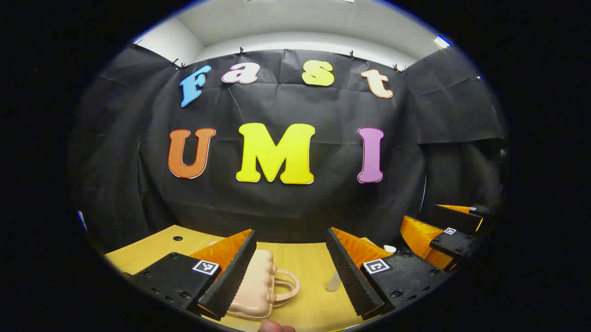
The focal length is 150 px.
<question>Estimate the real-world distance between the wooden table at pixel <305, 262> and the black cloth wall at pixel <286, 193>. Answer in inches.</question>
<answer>12.6</answer>
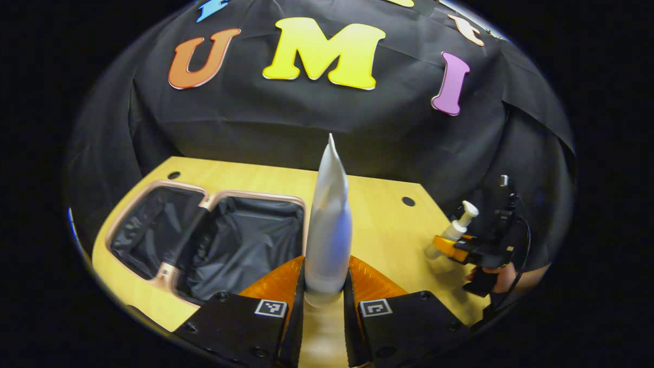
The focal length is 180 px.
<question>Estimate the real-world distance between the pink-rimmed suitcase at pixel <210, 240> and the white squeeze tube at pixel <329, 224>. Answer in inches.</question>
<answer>12.3</answer>
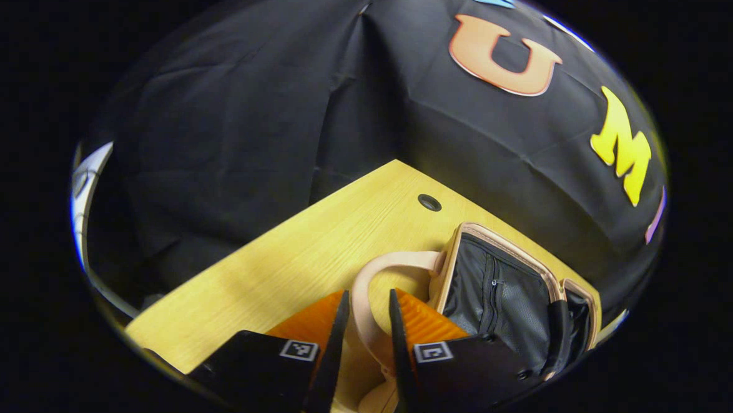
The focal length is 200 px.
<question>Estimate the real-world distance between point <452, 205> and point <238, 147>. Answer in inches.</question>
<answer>19.0</answer>
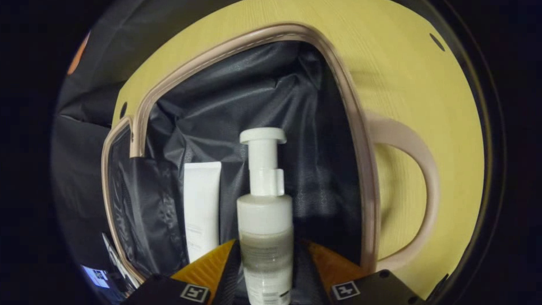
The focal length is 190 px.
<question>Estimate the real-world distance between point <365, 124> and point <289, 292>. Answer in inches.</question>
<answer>5.5</answer>
